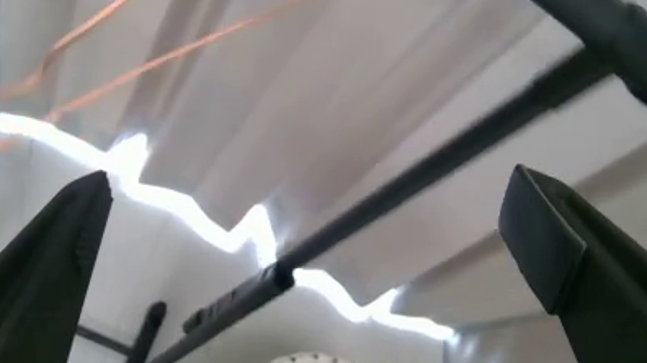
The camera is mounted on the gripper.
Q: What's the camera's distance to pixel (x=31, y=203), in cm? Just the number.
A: 112.1
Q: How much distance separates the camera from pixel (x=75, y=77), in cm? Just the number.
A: 98.2
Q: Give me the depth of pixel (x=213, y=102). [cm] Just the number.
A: 96.5
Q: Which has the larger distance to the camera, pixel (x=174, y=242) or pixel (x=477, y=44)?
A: pixel (x=174, y=242)
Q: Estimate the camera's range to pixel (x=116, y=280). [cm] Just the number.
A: 115.3
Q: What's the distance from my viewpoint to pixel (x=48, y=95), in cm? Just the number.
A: 102.6
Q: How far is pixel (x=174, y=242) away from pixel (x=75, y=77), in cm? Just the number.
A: 45.3
